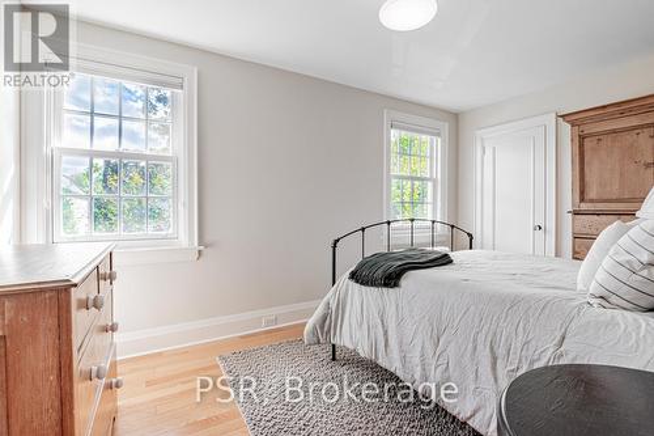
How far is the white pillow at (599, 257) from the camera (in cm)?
143.2
